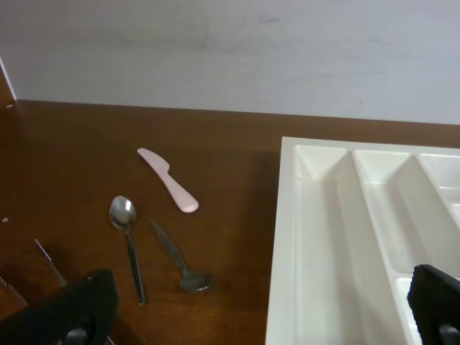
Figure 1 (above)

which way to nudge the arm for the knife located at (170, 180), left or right left
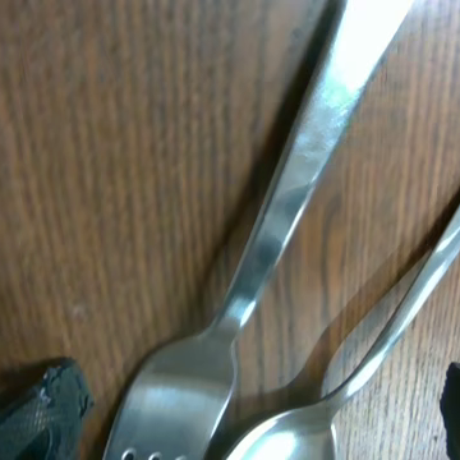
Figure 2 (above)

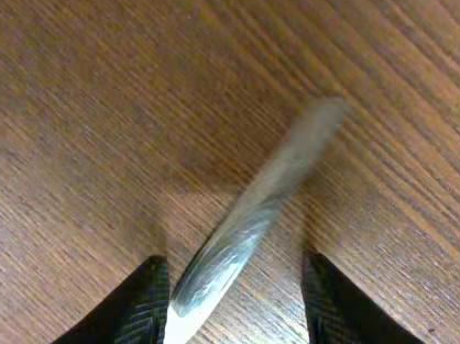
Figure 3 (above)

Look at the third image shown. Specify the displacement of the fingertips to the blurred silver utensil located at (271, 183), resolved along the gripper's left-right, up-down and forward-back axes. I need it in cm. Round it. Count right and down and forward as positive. (+1, -3, +0)
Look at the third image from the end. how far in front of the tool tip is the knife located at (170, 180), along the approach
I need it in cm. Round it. 30
